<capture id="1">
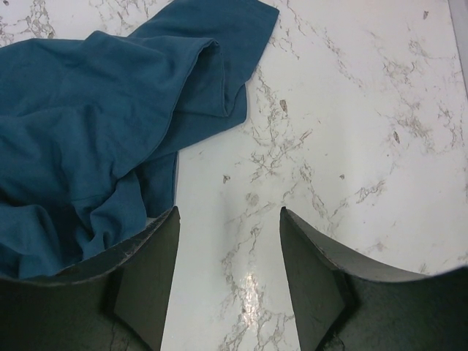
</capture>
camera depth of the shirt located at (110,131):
23.6 cm
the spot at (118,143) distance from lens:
23.4 cm
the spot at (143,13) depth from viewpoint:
30.9 cm
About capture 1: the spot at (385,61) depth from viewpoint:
32.9 cm
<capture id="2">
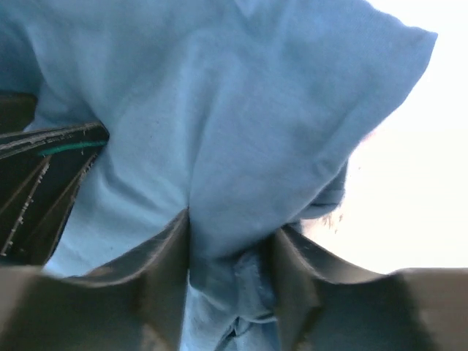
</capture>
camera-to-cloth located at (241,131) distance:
12.1 cm
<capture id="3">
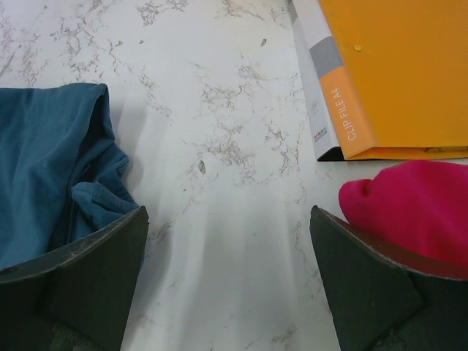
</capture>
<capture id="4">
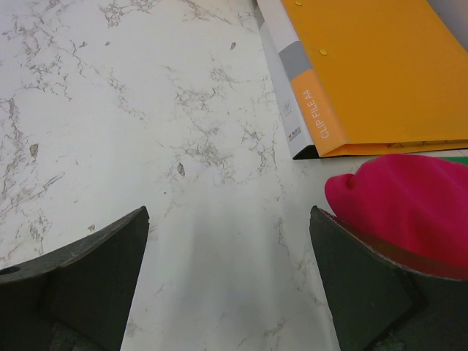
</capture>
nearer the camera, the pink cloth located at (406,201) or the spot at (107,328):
the spot at (107,328)
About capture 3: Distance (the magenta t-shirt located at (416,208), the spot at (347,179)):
11.6 cm
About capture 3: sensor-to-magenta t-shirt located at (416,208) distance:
11.4 cm
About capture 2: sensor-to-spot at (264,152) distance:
11.8 cm
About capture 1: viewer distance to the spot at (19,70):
22.8 cm
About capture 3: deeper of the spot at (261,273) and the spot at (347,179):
the spot at (347,179)
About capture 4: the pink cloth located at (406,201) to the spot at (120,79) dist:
27.6 cm
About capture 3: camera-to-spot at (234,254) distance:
20.2 cm
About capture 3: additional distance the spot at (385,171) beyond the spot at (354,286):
3.2 cm
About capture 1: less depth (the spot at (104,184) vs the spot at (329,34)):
the spot at (104,184)
